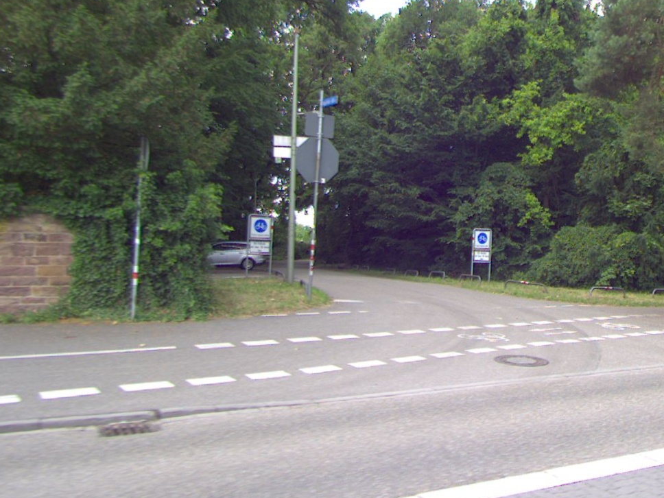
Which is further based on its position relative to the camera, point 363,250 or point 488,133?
point 363,250

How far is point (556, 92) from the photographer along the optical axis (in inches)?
1051

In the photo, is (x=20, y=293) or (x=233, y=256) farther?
(x=233, y=256)

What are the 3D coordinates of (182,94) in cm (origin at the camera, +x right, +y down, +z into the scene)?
(-239, -244, 1155)

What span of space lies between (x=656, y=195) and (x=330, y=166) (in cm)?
1459

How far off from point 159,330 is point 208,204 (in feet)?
7.83

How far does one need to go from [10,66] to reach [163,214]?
3.74 metres

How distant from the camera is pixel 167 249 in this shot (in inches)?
467

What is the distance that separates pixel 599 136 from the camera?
2652cm

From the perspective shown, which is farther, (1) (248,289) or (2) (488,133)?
(2) (488,133)

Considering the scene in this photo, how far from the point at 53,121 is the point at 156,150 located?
3.21 m

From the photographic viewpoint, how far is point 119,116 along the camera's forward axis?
36.6ft

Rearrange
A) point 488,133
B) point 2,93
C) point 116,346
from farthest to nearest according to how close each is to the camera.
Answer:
point 488,133, point 2,93, point 116,346

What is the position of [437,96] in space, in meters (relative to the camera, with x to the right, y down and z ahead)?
(4.63, -6.38, 28.86)

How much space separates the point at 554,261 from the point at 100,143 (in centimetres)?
1685

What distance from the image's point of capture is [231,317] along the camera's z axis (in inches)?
466

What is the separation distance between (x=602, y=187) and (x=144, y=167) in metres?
18.2

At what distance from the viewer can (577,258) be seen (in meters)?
24.1

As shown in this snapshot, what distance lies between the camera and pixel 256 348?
9458 mm

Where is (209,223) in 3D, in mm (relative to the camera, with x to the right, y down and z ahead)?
(-2097, -432, 12368)

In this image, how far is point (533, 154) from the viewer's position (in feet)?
84.2

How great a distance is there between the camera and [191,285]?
1222cm

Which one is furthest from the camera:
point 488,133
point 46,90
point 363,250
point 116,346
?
point 363,250
